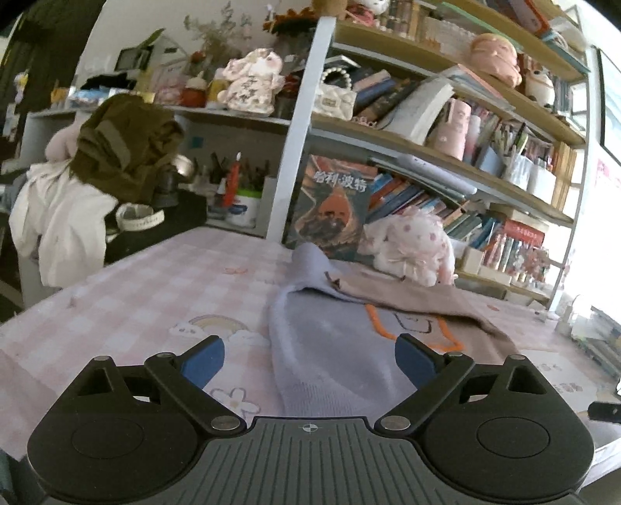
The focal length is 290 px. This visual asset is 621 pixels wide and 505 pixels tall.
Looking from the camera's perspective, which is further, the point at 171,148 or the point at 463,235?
the point at 463,235

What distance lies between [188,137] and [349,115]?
0.592 meters

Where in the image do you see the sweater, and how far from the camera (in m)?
(330, 350), 0.284 m

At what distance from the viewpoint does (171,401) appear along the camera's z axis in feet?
0.214

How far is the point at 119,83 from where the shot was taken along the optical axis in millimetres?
731

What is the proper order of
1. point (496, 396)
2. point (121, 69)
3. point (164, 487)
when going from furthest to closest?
point (121, 69) → point (496, 396) → point (164, 487)

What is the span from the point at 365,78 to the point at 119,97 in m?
0.602

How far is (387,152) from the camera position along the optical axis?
0.756m

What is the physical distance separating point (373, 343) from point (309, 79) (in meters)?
0.608

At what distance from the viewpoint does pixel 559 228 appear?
0.757 meters

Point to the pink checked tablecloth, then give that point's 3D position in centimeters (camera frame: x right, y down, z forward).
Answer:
(148, 280), at (-21.7, 1.7, 34.1)

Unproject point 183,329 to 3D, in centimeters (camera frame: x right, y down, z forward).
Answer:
(-12.9, 6.2, 26.8)

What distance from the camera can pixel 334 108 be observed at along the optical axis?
2.069 ft

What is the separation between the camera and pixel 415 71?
2.221 feet

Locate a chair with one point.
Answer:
(31, 275)

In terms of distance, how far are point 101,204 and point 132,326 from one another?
0.336m

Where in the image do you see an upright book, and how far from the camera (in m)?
(334, 206), 0.654 m

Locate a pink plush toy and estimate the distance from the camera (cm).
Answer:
(411, 249), 63.4 cm

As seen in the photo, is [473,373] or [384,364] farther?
[384,364]

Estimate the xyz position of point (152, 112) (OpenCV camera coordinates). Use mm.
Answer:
(-358, -349, 510)

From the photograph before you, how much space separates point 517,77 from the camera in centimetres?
53.4

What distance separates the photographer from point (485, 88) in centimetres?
57.2
